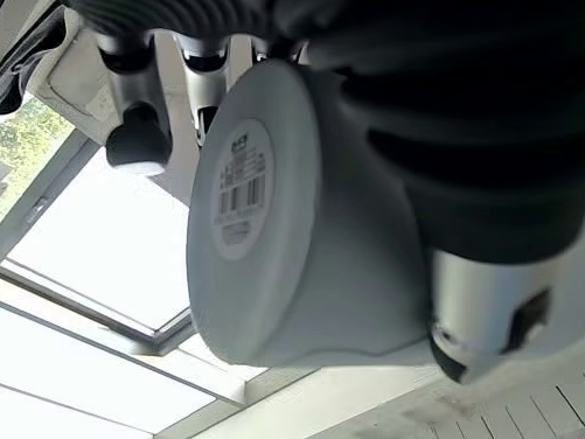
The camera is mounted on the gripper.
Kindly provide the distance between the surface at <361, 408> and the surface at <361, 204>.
187.5 centimeters
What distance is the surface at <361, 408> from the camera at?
170.4 centimeters
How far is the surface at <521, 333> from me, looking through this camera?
7.7 centimeters
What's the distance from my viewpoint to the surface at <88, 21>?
9.5 centimeters
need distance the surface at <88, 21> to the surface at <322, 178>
7.9 centimeters
